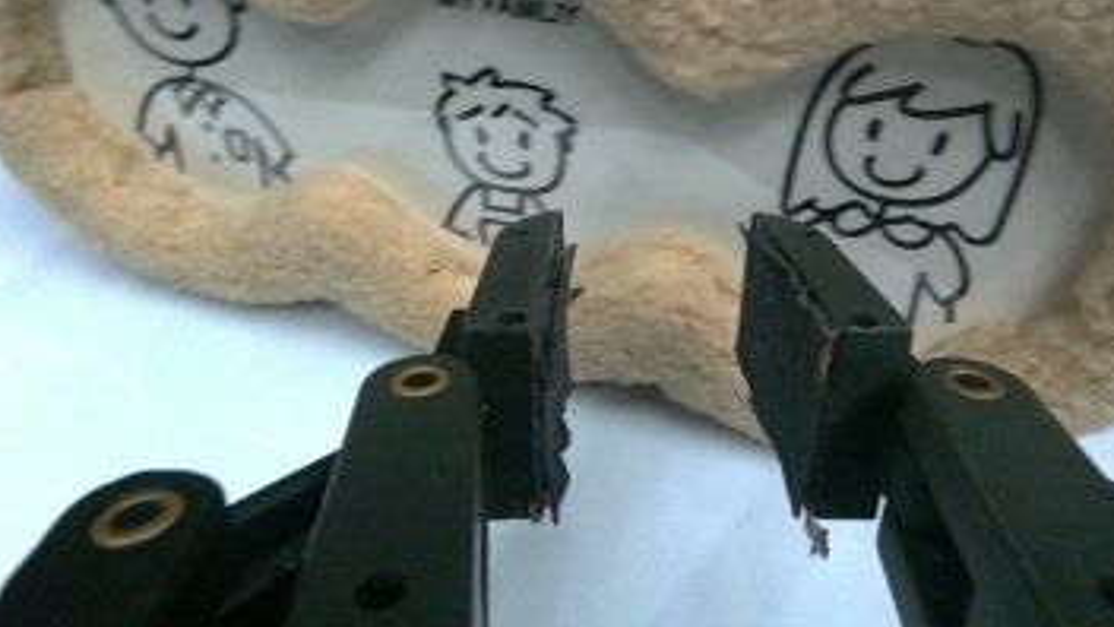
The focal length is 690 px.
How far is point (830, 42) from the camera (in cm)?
11.1
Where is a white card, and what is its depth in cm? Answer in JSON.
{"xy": [507, 109], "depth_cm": 15.1}
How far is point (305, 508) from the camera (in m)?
0.067
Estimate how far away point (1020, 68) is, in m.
0.121
